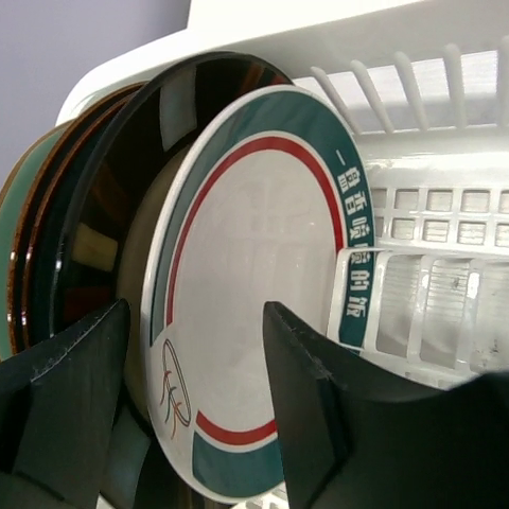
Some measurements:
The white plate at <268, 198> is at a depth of 8 in.
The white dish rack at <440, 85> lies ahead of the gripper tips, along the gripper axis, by 4 in.
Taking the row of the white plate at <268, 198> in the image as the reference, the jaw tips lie below it.
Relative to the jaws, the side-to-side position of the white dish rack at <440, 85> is 5 in right.
